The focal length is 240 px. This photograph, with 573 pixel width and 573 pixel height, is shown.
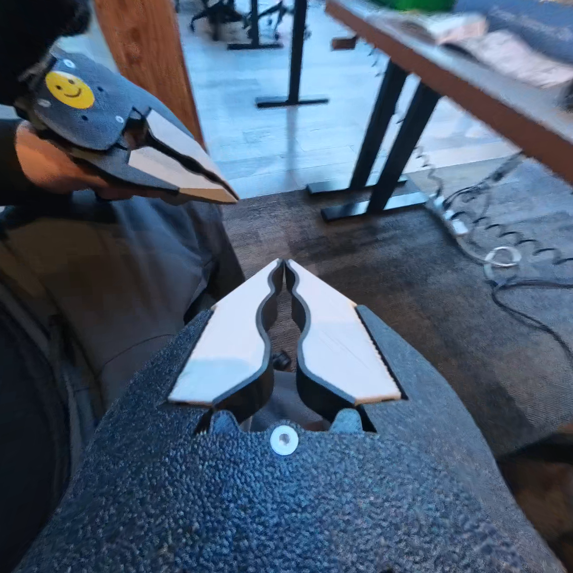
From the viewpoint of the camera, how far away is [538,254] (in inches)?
42.86

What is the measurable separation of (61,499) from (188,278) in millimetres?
216

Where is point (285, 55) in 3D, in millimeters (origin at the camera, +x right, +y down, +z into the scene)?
(-10, -2206, 2300)

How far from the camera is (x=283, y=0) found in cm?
274.6

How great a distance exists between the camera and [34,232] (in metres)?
0.244

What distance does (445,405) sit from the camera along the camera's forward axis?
0.063 m

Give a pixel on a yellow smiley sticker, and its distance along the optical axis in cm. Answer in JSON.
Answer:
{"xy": [69, 89], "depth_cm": 16.9}

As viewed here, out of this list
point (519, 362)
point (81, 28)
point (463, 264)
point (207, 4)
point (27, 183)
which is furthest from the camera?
point (207, 4)

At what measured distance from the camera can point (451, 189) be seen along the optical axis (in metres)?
1.308

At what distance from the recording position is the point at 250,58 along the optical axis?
2224 mm

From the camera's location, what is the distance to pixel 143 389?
66 mm

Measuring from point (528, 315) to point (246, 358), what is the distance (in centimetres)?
126.8

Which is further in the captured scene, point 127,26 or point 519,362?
point 519,362

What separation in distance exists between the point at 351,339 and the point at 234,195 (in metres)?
0.221

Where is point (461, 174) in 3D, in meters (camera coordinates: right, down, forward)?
(1.006, -0.645, 1.385)

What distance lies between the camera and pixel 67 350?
222 mm

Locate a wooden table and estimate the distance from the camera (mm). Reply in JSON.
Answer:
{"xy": [465, 80], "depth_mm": 340}

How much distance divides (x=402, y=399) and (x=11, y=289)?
31.9 cm

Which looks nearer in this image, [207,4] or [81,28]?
[81,28]
